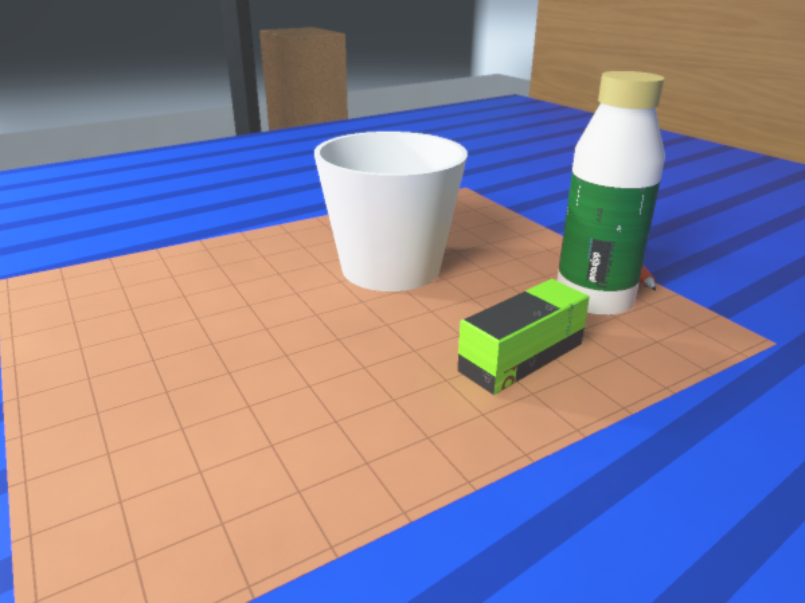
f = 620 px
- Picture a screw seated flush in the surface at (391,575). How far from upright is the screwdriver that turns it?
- 0 deg.
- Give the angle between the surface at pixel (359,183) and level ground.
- 80 deg.
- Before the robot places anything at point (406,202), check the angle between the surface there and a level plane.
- 80 deg.
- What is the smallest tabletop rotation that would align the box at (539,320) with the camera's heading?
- 50 deg.
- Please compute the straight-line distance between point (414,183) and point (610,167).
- 10 cm.
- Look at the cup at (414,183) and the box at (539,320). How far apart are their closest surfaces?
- 7 cm.
